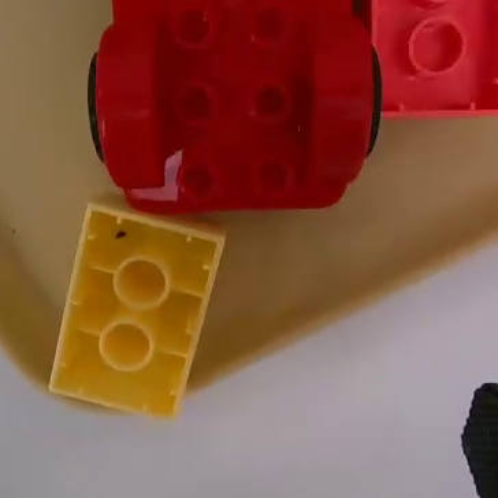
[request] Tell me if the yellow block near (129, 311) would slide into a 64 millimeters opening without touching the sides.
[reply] Yes
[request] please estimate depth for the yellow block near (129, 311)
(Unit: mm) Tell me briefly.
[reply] 130 millimeters or so.
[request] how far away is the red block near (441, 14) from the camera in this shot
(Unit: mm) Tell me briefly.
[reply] The red block near (441, 14) sits about 115 millimeters away.
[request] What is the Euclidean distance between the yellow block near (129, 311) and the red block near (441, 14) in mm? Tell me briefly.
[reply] Approximately 98 millimeters.
